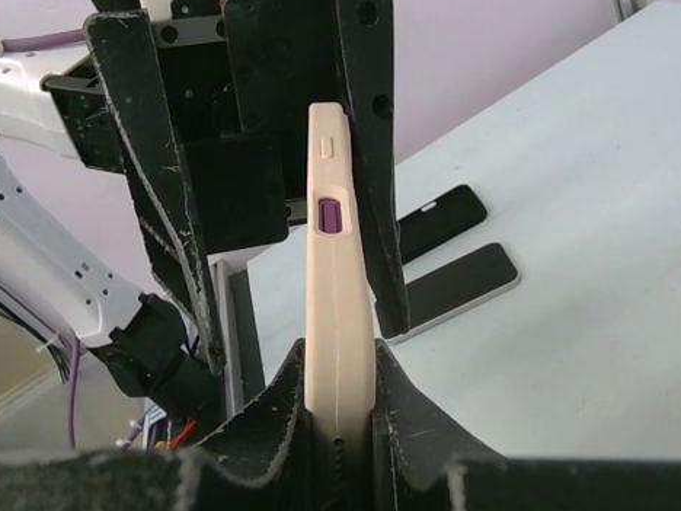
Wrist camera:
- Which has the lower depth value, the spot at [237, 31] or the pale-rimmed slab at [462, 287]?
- The spot at [237, 31].
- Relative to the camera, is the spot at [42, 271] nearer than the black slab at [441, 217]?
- Yes.
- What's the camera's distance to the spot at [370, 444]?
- ~9.5 cm.
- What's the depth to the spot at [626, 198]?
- ~54.8 cm.
